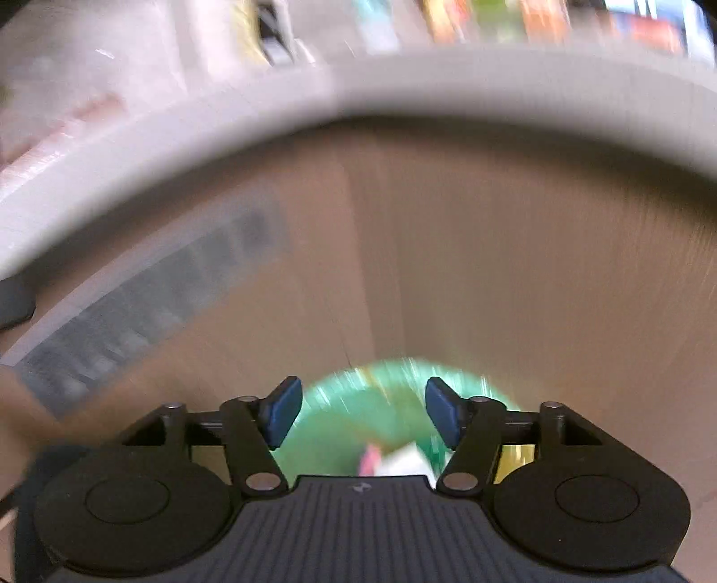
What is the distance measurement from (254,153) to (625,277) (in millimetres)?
301

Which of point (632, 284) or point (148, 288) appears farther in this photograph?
point (148, 288)

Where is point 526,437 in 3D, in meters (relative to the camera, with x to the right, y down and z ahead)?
(0.046, 0.037, 0.082)

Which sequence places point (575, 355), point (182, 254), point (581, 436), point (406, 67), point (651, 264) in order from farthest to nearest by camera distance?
point (182, 254), point (575, 355), point (406, 67), point (651, 264), point (581, 436)

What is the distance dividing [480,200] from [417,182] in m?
0.06

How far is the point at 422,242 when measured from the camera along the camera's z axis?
298mm

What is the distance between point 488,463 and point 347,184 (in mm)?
309

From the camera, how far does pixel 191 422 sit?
0.08 metres

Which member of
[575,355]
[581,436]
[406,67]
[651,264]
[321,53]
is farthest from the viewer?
[321,53]

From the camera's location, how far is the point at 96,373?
0.768 ft

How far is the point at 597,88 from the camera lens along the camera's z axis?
0.375 ft

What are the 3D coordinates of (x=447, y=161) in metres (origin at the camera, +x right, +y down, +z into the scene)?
(0.062, -0.107, 0.228)

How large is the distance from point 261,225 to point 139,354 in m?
0.17

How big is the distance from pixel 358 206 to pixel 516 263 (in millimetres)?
171

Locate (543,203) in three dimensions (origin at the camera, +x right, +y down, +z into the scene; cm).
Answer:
(11.7, -6.6, 19.0)

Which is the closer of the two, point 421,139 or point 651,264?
point 651,264

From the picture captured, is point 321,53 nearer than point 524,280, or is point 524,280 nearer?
point 524,280

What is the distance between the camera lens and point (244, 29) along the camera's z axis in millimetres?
410

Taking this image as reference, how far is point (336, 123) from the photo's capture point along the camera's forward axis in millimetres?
280

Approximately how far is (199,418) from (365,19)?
49.1cm

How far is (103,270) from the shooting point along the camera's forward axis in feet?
0.70

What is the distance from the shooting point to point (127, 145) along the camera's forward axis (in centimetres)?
17.7

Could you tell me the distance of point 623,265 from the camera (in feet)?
0.54
